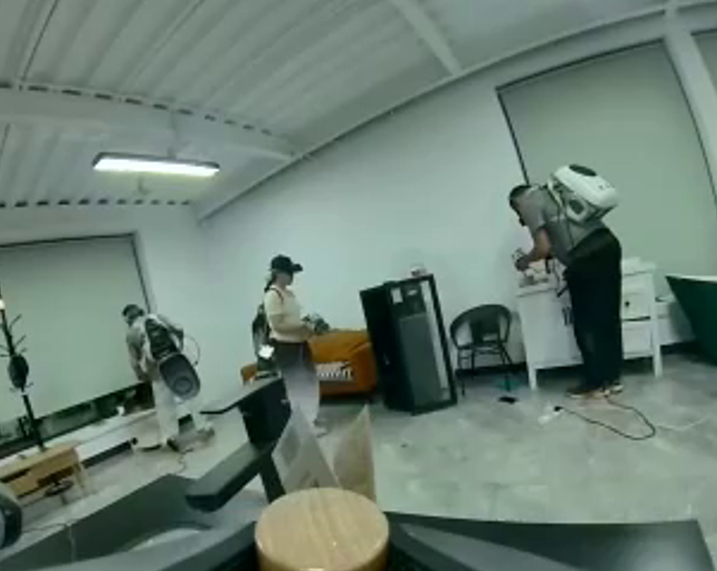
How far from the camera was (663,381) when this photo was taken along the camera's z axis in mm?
1951

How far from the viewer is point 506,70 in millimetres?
3003

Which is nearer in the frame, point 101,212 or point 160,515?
point 160,515

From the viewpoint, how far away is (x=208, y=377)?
4.54 metres

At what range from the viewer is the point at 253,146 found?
345.9 cm

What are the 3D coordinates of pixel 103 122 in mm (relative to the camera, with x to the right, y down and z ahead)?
(-1771, -1238, 2200)

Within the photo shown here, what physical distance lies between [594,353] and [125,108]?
146.00 inches

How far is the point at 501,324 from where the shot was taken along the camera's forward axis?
9.825ft

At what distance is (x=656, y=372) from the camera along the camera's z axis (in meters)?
2.10

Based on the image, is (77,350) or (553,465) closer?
(553,465)

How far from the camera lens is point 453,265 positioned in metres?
3.33

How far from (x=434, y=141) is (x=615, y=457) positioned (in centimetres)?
294.5

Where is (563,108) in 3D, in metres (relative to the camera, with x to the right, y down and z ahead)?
(1.753, -1.582, 2.861)

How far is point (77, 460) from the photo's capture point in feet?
7.17

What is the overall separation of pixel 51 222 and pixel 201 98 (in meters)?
2.31

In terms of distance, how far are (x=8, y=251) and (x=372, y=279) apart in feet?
13.04

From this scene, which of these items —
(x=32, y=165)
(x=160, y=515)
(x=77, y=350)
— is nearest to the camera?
(x=160, y=515)
